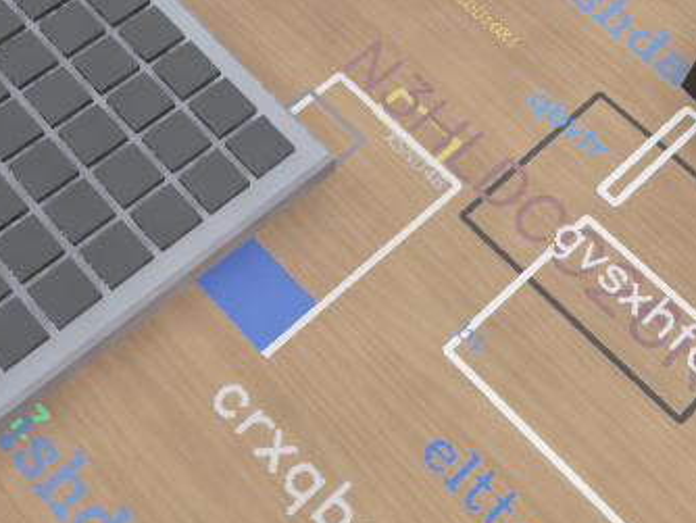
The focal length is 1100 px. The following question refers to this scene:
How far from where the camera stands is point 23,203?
0.34 metres

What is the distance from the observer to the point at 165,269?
0.34 metres

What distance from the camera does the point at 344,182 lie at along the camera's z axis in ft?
1.20

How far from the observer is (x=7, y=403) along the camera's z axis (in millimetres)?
318
